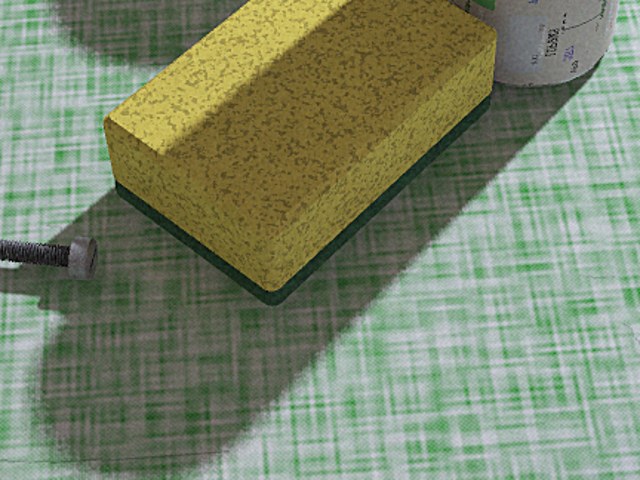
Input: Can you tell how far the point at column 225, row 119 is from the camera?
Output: 404 millimeters
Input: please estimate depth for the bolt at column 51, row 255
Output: 410 millimeters
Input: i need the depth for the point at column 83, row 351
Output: 401 millimeters
